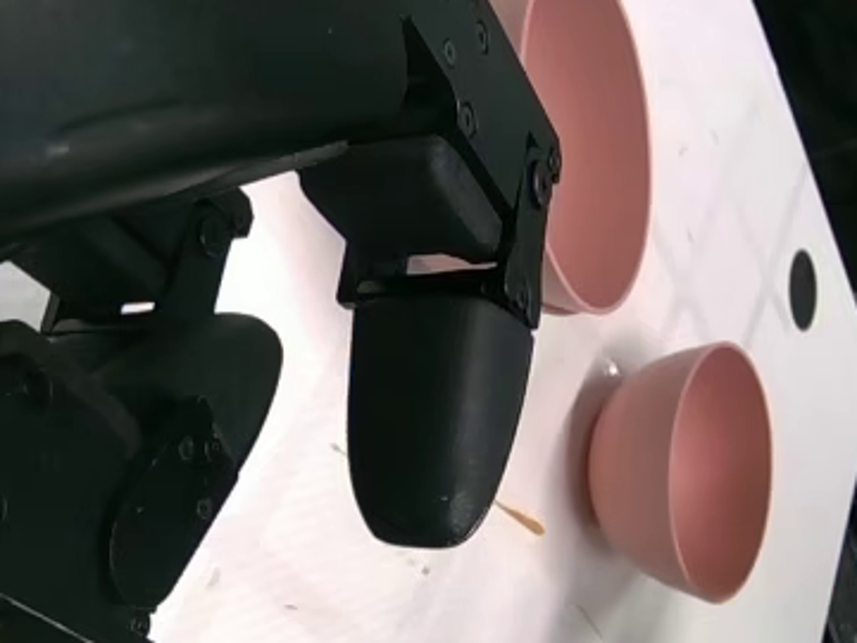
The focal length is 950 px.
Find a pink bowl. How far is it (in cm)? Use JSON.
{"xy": [693, 458], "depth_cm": 48.6}
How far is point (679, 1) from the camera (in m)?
0.534
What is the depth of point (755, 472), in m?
0.471
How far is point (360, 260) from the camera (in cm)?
13.7
